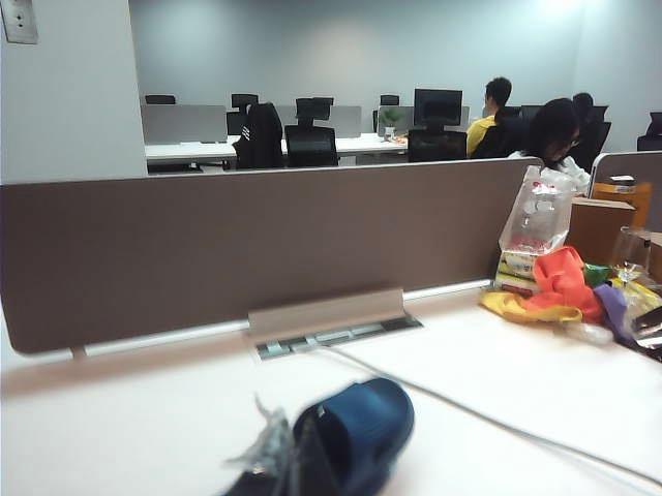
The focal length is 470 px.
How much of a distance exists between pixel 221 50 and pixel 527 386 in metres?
5.717

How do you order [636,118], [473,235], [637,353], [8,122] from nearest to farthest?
[637,353] → [473,235] → [8,122] → [636,118]

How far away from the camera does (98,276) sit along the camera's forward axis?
855 millimetres

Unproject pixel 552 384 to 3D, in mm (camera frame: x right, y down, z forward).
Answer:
(384, 245, 850)

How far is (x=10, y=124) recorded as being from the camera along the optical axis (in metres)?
1.941

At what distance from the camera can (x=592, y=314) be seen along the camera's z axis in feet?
3.393

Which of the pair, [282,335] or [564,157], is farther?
[564,157]

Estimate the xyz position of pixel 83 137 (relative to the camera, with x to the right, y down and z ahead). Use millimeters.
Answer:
(-1205, -524, 2217)

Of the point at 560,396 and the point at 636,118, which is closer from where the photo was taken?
the point at 560,396

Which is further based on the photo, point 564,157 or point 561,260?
point 564,157

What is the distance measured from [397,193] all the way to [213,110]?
3.864m

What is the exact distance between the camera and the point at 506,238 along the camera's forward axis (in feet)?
3.907

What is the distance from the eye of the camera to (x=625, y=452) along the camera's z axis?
69.2cm

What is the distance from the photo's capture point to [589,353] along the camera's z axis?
3.126 ft

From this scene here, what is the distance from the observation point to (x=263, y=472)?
0.548 m

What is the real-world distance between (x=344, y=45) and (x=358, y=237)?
5182 millimetres

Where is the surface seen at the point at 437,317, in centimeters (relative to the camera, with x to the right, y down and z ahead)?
(22.6, 15.9, 109.2)

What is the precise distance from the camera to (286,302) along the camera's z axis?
1030 mm

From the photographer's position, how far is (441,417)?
2.477 ft

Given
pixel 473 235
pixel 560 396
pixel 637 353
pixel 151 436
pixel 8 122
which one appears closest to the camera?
pixel 151 436

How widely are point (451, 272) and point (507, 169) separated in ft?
0.936

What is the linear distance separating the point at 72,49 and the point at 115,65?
0.221 meters

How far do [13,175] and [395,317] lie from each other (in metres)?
1.828
